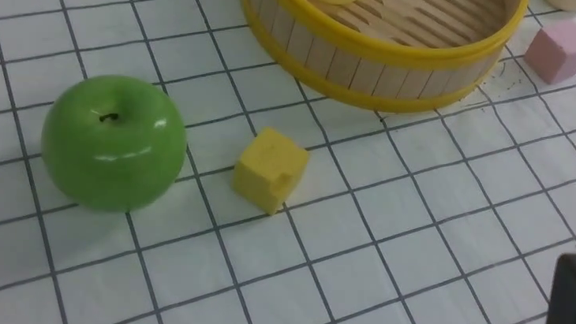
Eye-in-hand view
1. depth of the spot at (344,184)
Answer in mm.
Looks like 487 millimetres.
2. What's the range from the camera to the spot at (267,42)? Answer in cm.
52.8 centimetres or so.
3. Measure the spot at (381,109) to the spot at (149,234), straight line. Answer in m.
0.193 metres or so.
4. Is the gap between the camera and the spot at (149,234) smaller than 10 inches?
No
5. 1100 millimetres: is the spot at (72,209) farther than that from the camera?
No
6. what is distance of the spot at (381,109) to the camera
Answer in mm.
It's roughly 525 millimetres from the lens.
